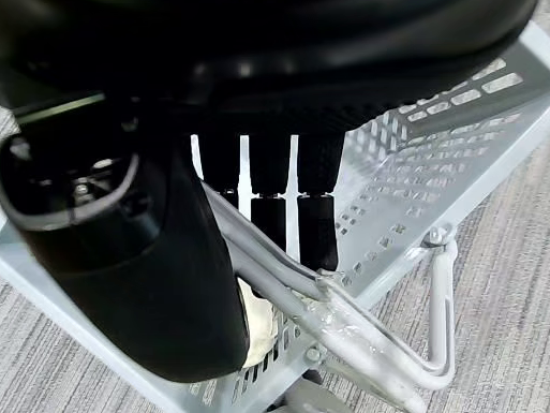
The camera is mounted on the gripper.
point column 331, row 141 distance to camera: 5.2in.
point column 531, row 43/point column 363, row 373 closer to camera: Point column 363, row 373.
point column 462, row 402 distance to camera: 22.0in.
